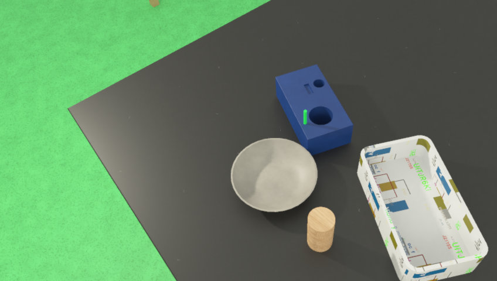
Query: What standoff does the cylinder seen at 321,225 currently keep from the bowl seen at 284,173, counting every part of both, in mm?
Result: Approximately 41 mm.
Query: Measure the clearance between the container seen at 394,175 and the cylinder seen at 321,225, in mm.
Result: Approximately 85 mm.
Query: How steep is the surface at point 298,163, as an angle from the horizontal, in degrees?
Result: Approximately 35°.
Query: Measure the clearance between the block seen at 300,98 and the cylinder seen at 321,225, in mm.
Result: Approximately 155 mm.
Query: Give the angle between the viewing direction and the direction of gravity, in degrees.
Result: Approximately 36°.
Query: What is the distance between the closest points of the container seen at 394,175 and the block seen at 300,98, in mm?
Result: Approximately 58 mm.
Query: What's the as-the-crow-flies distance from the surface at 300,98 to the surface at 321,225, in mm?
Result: Approximately 294 mm.
